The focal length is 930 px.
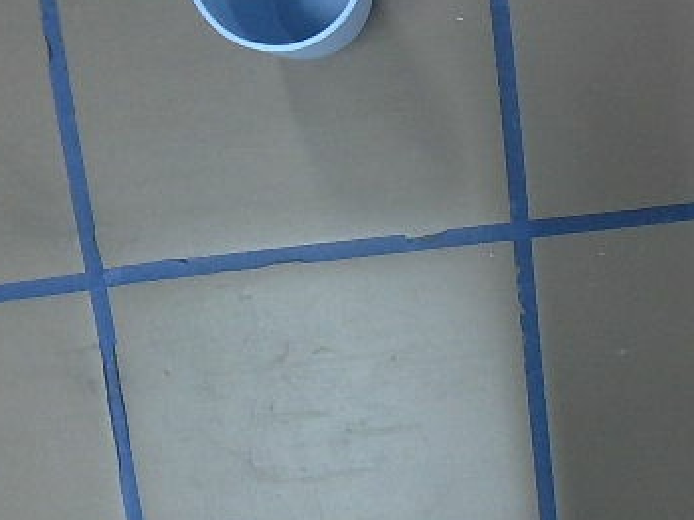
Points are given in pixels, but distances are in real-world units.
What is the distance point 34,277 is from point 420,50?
0.814 ft

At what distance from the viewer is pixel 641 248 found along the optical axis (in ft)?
1.617

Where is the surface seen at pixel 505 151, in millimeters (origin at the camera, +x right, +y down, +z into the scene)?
(85, -59, 498)

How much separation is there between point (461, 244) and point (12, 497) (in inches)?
11.79

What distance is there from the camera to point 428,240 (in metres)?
0.509

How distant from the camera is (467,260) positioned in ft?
1.663

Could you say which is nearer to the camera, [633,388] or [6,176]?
[633,388]

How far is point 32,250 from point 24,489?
140 mm

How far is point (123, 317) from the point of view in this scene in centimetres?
53.7

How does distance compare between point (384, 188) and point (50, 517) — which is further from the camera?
point (50, 517)

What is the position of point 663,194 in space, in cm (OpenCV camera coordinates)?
(17.1, -3.6, 48.8)

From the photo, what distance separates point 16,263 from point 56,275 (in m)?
0.023

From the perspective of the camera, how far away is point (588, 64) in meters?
0.488

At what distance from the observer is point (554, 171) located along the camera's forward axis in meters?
0.496

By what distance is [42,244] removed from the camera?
1.769ft

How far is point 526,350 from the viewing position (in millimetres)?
507

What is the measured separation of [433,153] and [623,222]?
11.0cm

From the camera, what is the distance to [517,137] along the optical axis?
0.497 meters

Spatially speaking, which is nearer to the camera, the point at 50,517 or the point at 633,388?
the point at 633,388

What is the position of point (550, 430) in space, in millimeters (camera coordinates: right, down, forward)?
(115, 96, 510)

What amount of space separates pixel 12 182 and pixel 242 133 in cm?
13.0
